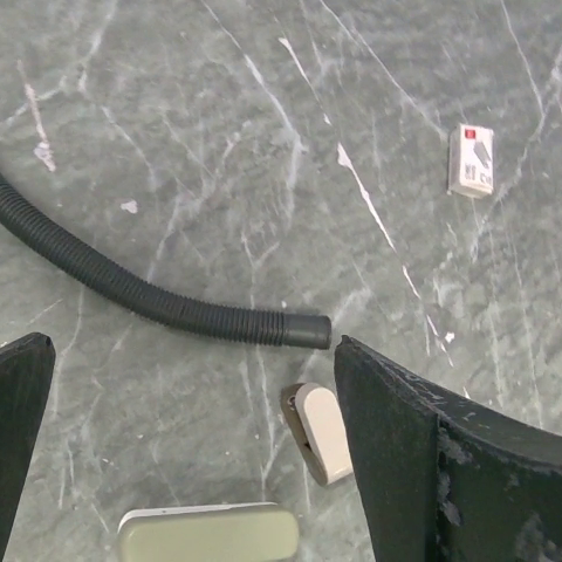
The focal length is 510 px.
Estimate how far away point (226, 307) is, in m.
0.35
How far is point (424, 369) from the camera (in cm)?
37.0
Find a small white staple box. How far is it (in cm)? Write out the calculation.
Location: (470, 175)
Edges: (470, 196), (472, 125)
Apparent size = sqrt((472 - 470)^2 + (196 - 125)^2) = 71 px
Actual size: about 6.0 cm
Distance from the camera = focal length * actual size / apparent size = 510 * 6.0 / 71 = 43.1 cm
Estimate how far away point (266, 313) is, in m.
0.35
